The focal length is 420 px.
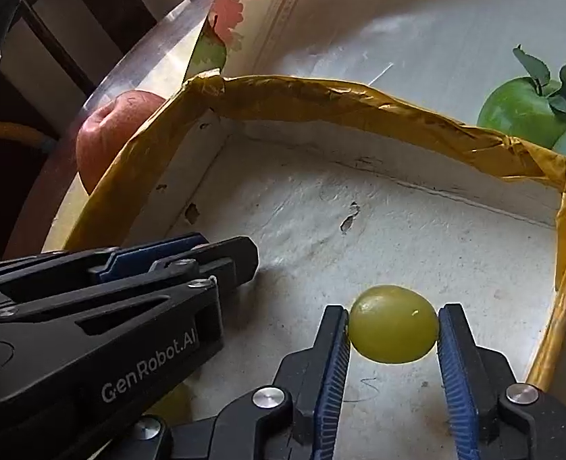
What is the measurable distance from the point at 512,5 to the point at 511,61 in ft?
0.119

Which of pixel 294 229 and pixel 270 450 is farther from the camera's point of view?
pixel 294 229

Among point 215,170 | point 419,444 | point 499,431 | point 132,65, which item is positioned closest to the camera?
point 499,431

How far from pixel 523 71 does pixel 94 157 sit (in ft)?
0.686

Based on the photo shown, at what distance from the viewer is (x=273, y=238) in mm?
182

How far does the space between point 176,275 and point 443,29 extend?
0.536 ft

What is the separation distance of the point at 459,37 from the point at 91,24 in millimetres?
990

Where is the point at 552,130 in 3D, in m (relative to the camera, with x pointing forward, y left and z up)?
(0.135, -0.104, 0.040)

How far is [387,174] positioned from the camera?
162 mm

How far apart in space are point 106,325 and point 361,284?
9.6 centimetres

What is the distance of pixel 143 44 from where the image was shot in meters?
0.472

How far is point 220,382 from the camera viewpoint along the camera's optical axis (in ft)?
0.543

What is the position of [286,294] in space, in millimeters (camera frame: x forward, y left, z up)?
(169, -1, -26)

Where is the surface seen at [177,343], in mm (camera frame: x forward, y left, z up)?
(101, 28, -28)

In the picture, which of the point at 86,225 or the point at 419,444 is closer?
the point at 419,444

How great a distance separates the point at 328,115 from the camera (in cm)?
16.0

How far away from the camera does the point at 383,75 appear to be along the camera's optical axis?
18.7cm

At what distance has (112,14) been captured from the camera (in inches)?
34.20

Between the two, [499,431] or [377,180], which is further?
[377,180]

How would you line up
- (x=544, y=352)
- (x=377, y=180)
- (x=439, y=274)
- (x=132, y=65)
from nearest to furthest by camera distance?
(x=544, y=352), (x=439, y=274), (x=377, y=180), (x=132, y=65)

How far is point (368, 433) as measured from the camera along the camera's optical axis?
12.9 cm

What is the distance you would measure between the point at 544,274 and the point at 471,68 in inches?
3.87

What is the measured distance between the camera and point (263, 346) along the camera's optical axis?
164 millimetres
